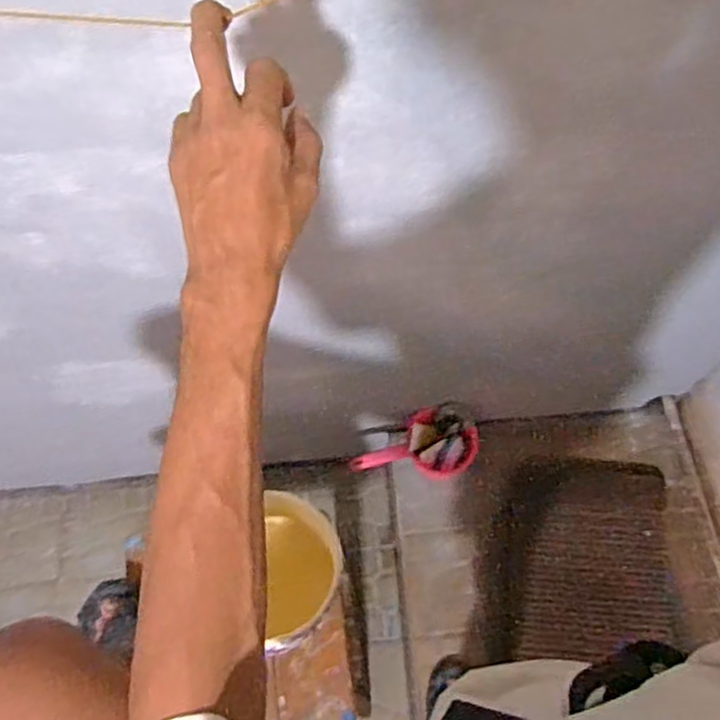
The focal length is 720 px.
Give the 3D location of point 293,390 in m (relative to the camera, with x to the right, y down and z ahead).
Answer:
(-0.152, 0.070, 1.642)

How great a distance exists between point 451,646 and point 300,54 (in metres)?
1.159

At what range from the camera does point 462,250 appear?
1.001 meters

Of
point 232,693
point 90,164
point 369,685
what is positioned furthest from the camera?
point 369,685

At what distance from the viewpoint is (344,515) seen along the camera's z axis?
167.5cm

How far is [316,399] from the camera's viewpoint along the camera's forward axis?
5.398ft

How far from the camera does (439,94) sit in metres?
0.694

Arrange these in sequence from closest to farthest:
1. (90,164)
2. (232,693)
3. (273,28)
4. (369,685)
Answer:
(232,693) → (273,28) → (90,164) → (369,685)

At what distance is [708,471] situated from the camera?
4.755ft

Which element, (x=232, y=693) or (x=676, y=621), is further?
(x=676, y=621)

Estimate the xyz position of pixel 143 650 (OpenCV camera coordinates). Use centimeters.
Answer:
(-10.6, 14.3, 35.3)

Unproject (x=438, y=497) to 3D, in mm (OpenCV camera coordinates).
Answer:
(159, 276, 1451)

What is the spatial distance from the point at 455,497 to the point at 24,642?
3.456 ft

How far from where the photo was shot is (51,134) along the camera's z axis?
690mm

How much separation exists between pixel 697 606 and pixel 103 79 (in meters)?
1.371

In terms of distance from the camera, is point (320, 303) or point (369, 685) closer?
point (320, 303)

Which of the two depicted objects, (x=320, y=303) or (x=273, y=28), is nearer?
(x=273, y=28)

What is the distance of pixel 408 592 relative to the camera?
1.495 m

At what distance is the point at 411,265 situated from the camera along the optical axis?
101.6cm

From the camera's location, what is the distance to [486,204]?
904 mm

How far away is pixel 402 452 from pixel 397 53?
903mm

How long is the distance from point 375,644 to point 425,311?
34.66 inches

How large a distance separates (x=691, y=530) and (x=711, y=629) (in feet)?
0.610
